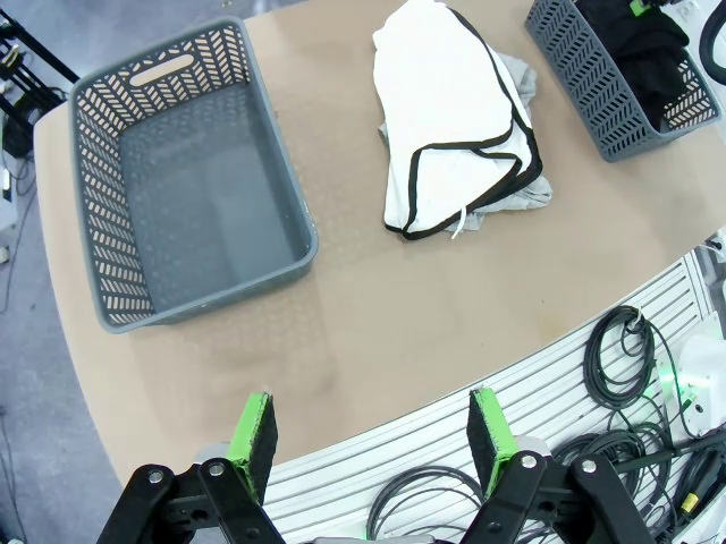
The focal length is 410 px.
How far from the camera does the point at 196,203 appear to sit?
471 mm

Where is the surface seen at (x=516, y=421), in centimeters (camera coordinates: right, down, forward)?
(25.5, 24.2, 60.8)

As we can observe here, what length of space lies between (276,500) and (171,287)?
368 mm

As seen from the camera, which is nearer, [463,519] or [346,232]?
[346,232]

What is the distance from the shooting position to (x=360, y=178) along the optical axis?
0.495 metres

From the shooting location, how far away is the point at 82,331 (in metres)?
0.443

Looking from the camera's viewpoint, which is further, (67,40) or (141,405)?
(67,40)

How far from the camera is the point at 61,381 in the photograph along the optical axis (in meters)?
1.217

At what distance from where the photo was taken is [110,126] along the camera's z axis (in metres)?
0.446

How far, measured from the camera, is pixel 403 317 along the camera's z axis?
475 mm

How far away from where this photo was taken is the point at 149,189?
18.50 inches

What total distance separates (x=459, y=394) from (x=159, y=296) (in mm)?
458

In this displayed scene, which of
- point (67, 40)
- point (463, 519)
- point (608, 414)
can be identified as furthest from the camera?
point (67, 40)

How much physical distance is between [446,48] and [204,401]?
0.535 m

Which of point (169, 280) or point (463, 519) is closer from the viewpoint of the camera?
point (169, 280)

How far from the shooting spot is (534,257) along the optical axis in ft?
1.631

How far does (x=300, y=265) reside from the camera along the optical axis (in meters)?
0.351

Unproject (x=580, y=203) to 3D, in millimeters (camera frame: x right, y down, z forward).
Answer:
(308, -98, 514)

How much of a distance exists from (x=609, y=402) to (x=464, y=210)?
0.466 meters

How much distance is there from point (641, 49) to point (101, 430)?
0.898 metres

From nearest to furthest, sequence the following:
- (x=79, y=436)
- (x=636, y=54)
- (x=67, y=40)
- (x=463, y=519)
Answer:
(x=636, y=54) < (x=463, y=519) < (x=79, y=436) < (x=67, y=40)

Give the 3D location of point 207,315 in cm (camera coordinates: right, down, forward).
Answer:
(-18.2, 5.0, 45.9)

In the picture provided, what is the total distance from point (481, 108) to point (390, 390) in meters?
0.357
